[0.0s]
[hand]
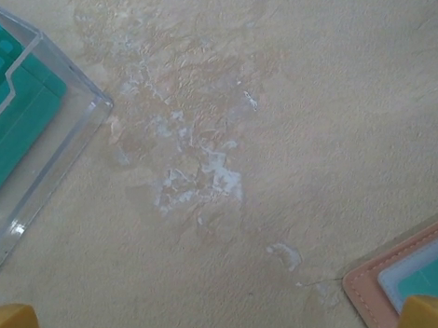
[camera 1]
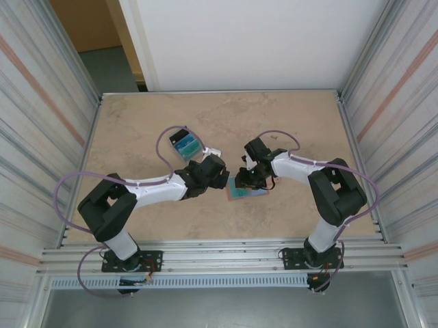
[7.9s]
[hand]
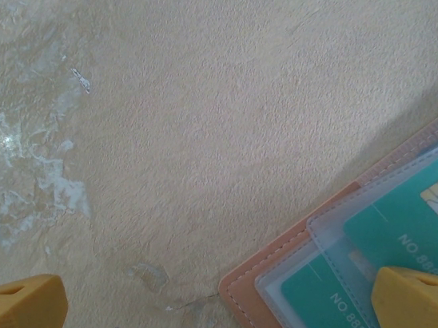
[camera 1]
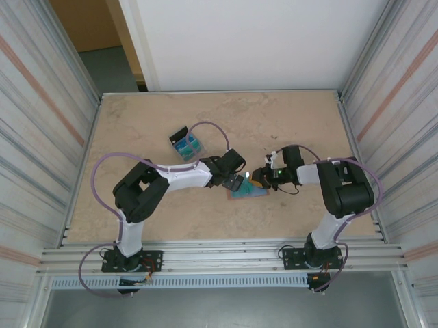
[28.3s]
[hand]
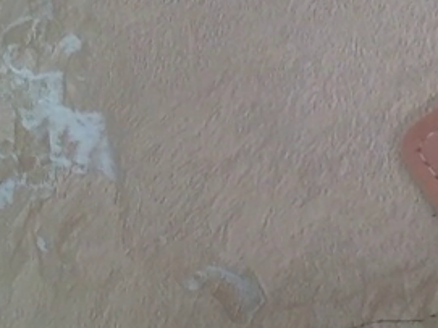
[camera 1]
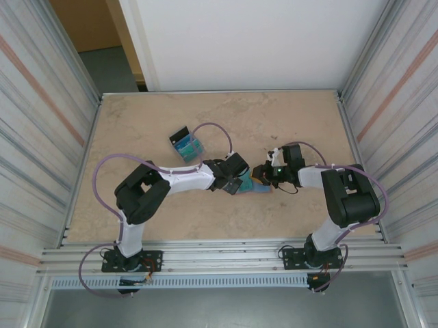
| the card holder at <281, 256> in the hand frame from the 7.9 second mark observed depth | 0.102 metres |
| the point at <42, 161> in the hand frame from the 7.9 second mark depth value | 0.118 metres |
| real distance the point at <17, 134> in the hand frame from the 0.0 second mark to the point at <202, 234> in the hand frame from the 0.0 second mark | 0.099 metres |
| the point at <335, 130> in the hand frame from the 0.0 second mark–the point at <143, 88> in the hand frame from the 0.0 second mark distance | 0.100 metres |
